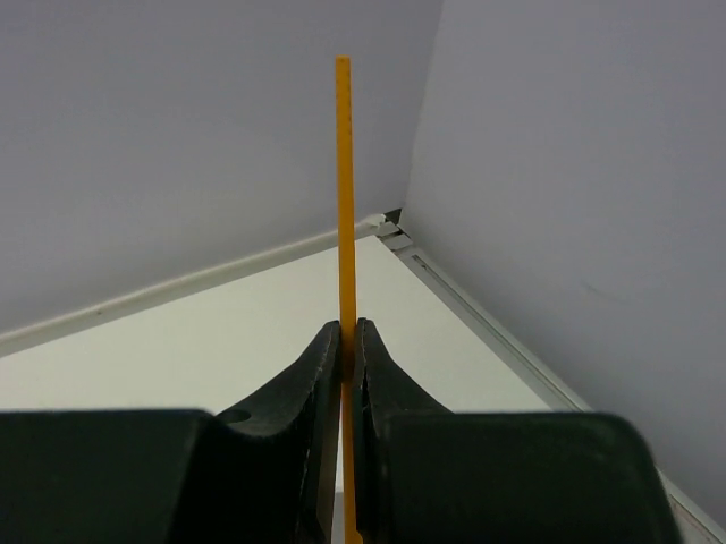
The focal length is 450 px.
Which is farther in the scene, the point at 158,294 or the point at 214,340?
the point at 158,294

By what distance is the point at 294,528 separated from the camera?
7.0 centimetres

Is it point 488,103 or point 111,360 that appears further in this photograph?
point 488,103

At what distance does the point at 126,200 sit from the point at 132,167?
31mm

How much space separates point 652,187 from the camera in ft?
1.024

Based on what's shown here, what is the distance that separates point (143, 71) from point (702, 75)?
0.369 m

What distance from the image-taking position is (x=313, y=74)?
39.9 cm

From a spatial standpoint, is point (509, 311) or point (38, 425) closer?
point (38, 425)

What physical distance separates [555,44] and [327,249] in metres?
0.293

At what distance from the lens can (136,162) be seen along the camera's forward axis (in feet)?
1.186

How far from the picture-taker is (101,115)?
0.324 metres

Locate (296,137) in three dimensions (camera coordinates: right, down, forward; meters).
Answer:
(-0.066, -0.133, 0.432)

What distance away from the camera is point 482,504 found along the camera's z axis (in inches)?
1.18

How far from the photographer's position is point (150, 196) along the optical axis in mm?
386

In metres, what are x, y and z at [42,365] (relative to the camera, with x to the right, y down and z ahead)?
(-0.259, 0.072, 0.355)

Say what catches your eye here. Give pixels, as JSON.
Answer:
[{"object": "thin orange utensil", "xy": [344, 170]}]

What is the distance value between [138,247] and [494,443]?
43.8cm

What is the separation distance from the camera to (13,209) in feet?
1.089
